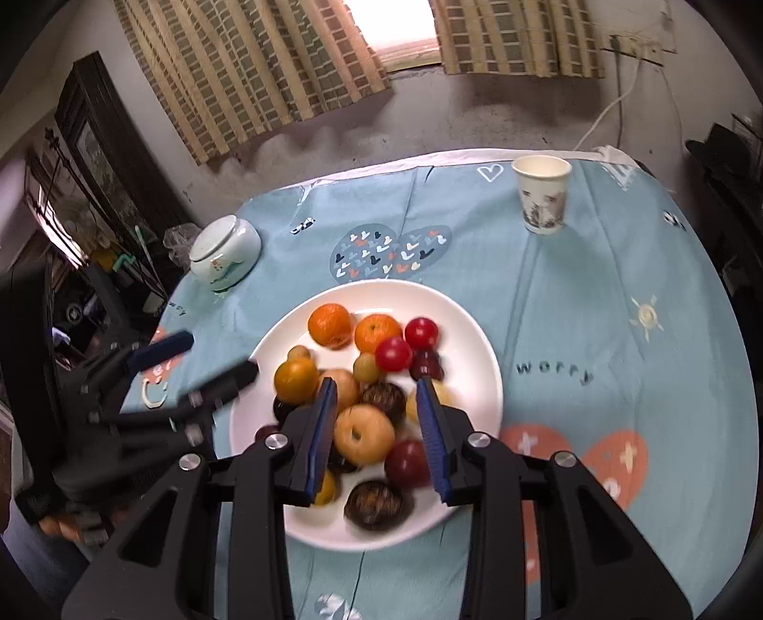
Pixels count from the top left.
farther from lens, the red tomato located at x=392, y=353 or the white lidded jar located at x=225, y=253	white lidded jar
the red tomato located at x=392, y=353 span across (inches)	1.2
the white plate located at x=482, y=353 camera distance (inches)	8.8
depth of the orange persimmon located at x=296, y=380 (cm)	22.4
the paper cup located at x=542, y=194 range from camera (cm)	26.8
